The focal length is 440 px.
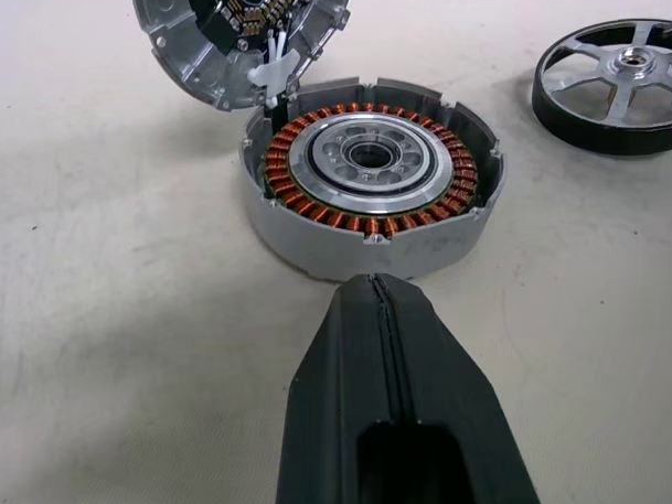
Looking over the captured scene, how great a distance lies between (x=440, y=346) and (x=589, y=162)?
0.564ft

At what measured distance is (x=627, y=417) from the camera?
12.0 centimetres

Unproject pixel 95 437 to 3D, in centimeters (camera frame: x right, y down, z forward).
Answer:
(-6.3, 4.9, 11.2)

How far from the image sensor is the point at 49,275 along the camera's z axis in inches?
5.75

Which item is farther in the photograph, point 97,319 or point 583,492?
point 97,319

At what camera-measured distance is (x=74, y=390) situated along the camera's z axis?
12.0 centimetres

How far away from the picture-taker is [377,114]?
0.177 meters

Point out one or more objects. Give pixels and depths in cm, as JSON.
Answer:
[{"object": "housing", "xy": [370, 167], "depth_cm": 16.4}]

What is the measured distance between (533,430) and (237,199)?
0.426 feet

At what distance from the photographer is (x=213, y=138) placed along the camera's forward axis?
0.201 meters

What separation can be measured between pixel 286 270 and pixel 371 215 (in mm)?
36

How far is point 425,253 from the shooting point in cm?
13.9

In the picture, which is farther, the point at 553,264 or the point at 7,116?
the point at 7,116

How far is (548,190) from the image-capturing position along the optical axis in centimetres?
18.3

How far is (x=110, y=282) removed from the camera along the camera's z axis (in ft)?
0.475

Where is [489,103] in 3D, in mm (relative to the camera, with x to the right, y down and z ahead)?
(82, -80, 231)

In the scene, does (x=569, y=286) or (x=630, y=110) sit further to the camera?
(x=630, y=110)

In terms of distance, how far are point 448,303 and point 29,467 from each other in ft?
0.411
